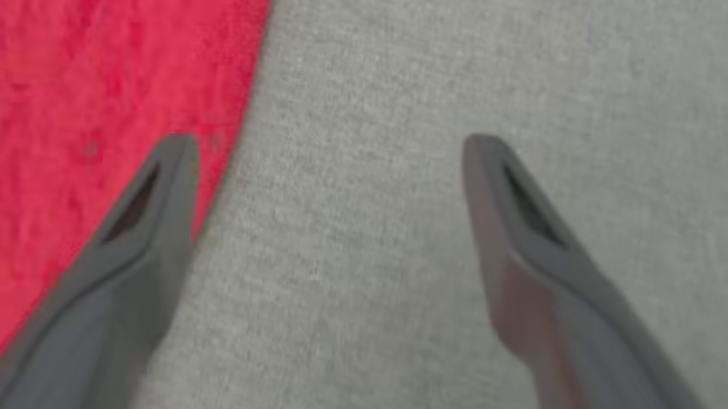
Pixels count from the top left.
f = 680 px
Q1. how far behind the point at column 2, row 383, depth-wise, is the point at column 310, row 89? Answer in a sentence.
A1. The range offset of the point at column 310, row 89 beyond the point at column 2, row 383 is 14.8cm.

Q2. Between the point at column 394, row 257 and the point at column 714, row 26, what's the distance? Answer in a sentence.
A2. The 3D distance between the point at column 394, row 257 and the point at column 714, row 26 comes to 14.4cm.

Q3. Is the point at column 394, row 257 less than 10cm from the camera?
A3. No

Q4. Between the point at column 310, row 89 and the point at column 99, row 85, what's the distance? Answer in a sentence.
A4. The 3D distance between the point at column 310, row 89 and the point at column 99, row 85 comes to 6.9cm.

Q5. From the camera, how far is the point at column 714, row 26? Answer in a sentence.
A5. Seen from the camera, the point at column 714, row 26 lies at a depth of 24.0cm.

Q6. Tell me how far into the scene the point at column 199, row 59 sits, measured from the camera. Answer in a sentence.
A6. From the viewpoint of this photo, the point at column 199, row 59 is 21.3cm away.

